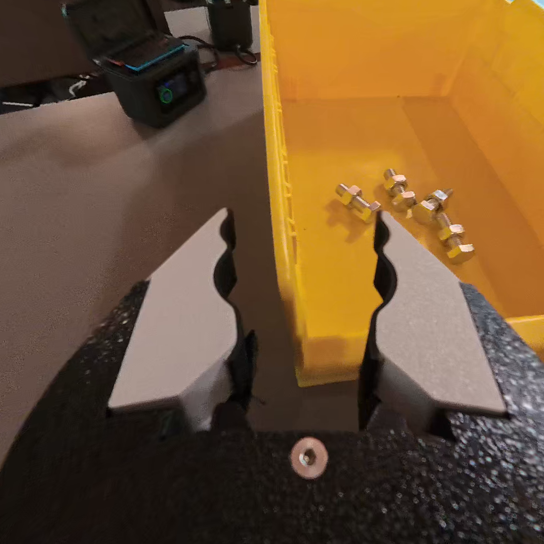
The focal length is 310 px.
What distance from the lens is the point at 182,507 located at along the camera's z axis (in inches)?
1.96

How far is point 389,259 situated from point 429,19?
0.286 m

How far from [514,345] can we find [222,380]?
68 millimetres

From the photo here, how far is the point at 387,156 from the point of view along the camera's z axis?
0.855 ft

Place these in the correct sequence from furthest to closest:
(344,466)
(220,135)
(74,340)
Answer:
(220,135), (74,340), (344,466)

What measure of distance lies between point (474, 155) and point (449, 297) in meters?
0.252

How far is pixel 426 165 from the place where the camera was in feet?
0.834

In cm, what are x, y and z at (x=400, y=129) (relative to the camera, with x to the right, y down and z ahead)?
(12.6, -14.1, 27.7)

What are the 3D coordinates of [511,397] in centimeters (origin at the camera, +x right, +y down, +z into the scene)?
(4.9, 2.5, 6.0)

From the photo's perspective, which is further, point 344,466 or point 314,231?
point 314,231

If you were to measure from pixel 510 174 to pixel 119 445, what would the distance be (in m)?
0.303

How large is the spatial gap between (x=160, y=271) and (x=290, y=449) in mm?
65

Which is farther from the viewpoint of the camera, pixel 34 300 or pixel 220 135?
pixel 220 135

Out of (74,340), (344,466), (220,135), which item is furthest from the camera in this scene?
(220,135)

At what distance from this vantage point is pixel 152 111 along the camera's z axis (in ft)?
0.902

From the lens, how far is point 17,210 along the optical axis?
0.252 m

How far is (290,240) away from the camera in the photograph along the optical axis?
0.120 m

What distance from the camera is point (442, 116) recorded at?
0.284 m

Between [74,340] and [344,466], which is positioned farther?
[74,340]

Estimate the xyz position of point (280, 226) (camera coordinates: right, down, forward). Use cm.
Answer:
(0.4, -1.8, 11.6)

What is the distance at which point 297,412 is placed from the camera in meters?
0.174

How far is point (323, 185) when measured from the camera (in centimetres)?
24.8
